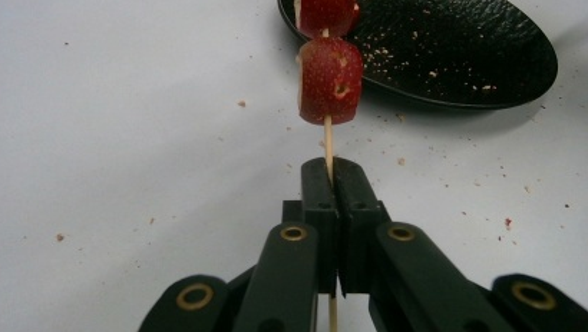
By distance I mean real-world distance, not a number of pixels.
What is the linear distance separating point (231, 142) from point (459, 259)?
0.125 m

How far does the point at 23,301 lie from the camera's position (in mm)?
111

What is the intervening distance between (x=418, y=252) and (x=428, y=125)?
149 millimetres

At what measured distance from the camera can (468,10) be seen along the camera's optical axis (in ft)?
0.883

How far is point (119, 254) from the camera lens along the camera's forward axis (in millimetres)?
125

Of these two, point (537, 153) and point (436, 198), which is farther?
point (537, 153)

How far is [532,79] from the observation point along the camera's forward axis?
8.00 inches

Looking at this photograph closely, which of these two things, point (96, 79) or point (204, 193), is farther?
point (96, 79)

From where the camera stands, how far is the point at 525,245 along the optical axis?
0.149m

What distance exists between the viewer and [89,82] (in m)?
0.180

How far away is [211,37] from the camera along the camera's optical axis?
0.725 feet

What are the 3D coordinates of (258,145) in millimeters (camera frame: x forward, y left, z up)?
(167, 19, 11)

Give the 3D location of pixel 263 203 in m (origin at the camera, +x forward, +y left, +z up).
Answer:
(0.146, 0.014, -0.018)

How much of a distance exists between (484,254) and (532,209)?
1.82 inches

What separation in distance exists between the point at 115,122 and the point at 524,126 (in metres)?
0.251

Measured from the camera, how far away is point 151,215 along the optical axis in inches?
5.36

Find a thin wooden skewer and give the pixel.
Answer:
(326, 142)

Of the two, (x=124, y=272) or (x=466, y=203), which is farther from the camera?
(x=466, y=203)
